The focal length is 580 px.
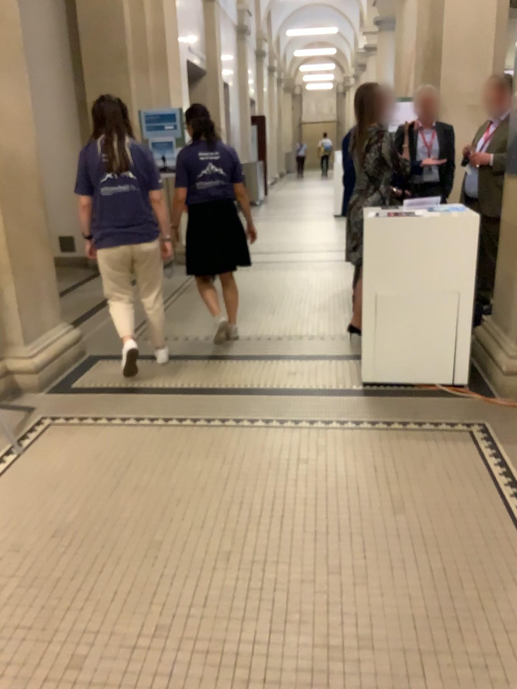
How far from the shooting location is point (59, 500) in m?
2.43

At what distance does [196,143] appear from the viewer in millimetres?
3969

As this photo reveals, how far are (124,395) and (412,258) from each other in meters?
1.85

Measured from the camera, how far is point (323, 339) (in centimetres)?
421

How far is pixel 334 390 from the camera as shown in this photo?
134 inches

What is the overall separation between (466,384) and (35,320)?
8.80 feet

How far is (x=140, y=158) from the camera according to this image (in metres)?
3.50

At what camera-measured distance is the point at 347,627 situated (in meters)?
1.74

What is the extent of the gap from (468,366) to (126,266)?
2.25 metres

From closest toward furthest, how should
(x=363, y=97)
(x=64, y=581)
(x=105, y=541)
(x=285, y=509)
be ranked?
(x=64, y=581)
(x=105, y=541)
(x=285, y=509)
(x=363, y=97)

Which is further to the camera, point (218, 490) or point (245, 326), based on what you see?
point (245, 326)

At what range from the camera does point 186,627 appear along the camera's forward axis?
1.76 metres

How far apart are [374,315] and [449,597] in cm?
180

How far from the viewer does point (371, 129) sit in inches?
153

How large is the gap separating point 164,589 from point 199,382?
176cm

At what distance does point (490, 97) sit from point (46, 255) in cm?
348

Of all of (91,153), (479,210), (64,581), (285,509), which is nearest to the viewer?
(64,581)

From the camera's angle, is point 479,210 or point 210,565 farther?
point 479,210

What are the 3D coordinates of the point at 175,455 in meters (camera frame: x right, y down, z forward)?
(-0.40, 0.57, 2.77)

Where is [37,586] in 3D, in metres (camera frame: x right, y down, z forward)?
(-0.75, 0.85, 1.96)

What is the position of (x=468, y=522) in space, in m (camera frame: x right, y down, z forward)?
(0.80, 0.70, 2.19)

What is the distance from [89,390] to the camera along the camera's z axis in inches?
139

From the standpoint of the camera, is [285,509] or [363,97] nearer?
[285,509]
